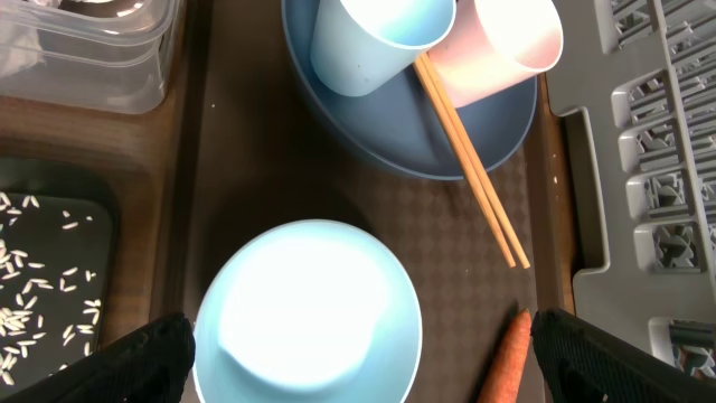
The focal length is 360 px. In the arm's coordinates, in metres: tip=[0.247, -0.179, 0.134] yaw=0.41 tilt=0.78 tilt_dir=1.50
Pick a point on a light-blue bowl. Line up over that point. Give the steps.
Light-blue bowl: pixel (309, 329)
Spot straight below the gripper: (263, 303)
Offset right in the image ≈ 0.028 m
Offset up in the image ≈ -0.016 m
Image right, in the arm's axes = (cos(yaw), sin(yaw)) = (cos(0.41), sin(0.41)) = (0.917, 0.399)
Image up, in the arm's axes = (-sin(yaw), cos(yaw)) = (-0.399, 0.917)
Move = offset right · image right + offset up · image up = 0.028 · (0.917, 0.399) + (-0.016) · (-0.399, 0.917) = (0.032, -0.003) m
Target = tip + move = (0.247, -0.179) + (0.032, -0.003) = (0.279, -0.182) m
Distance to move = √(0.032² + (-0.003)²) = 0.032 m
Lined up before the move (within 0.02 m)? 0.032 ≥ 0.02, so no
